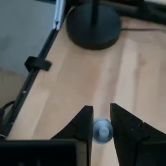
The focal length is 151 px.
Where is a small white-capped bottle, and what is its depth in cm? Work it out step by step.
Pixel: (101, 130)
Opposite edges: (103, 118), (103, 144)
Size in pixels = 144 - 118 = 26 px
True size: about 1.6 cm
Depth = focal length * true size / size in pixels = 151 * 1.6 / 26 = 9.3 cm
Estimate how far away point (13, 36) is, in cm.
133.8
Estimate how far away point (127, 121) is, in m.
0.076
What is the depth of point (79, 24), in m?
0.383
